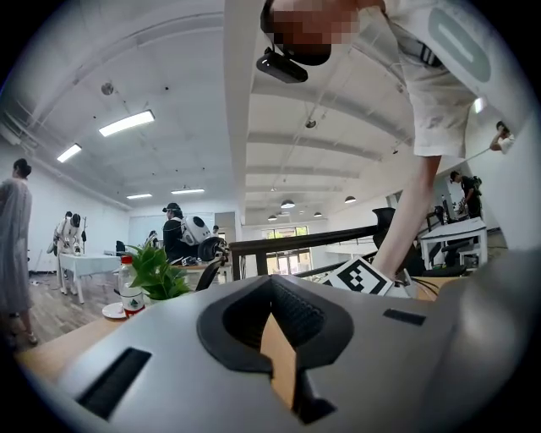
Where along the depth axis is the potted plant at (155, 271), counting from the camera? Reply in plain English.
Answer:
Seen from the camera, the potted plant at (155, 271) lies at a depth of 29.9 centimetres.
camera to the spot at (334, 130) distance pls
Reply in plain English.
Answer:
The spot at (334, 130) appears at a camera distance of 319.5 centimetres.
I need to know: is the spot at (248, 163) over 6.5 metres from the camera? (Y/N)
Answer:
N
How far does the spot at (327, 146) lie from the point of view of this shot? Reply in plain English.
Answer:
The spot at (327, 146) is at a depth of 380.0 centimetres.
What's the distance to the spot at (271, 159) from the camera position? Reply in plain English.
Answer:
The spot at (271, 159) appears at a camera distance of 450.4 centimetres.
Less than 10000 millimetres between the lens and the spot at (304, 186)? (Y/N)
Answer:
Y
